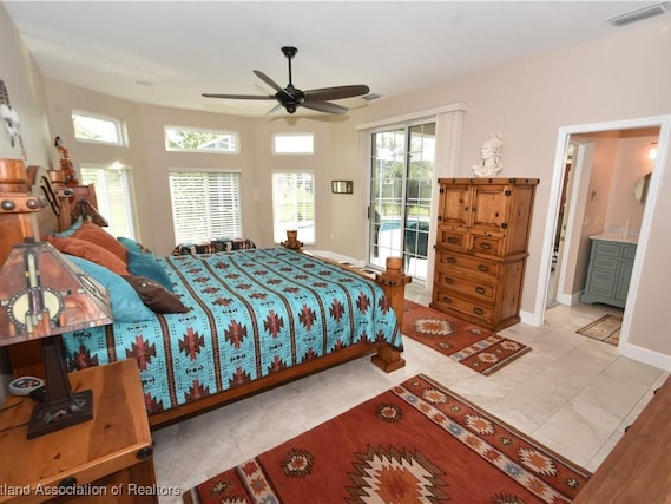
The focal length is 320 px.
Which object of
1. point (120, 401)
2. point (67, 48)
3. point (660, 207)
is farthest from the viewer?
point (67, 48)

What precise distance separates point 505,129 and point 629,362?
2.64 metres

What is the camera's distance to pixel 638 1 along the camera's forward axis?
7.44 ft

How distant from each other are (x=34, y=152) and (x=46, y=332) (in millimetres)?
3018

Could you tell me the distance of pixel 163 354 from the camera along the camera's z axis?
1.85 m

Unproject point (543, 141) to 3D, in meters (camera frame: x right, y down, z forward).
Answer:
(2.19, -1.17, 3.34)

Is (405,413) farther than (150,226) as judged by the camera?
No

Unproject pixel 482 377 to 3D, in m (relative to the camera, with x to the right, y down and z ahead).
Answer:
(1.25, 1.05, 2.69)

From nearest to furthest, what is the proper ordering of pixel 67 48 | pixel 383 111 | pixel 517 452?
1. pixel 517 452
2. pixel 67 48
3. pixel 383 111

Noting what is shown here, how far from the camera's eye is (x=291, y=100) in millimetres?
2927

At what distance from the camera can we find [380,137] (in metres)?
5.56

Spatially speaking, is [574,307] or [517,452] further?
[574,307]

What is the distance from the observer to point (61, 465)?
1026mm

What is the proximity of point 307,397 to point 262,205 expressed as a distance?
16.6 ft

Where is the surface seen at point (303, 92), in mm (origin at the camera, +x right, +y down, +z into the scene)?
(-280, -1421, 2887)

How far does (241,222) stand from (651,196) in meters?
6.25

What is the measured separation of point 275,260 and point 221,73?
93.0 inches

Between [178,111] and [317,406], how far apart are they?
5.64 meters

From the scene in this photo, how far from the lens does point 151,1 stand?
2402 millimetres

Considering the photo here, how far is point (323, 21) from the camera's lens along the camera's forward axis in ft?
8.71

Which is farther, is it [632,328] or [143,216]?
[143,216]

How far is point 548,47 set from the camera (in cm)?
308

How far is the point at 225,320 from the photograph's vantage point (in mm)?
2051
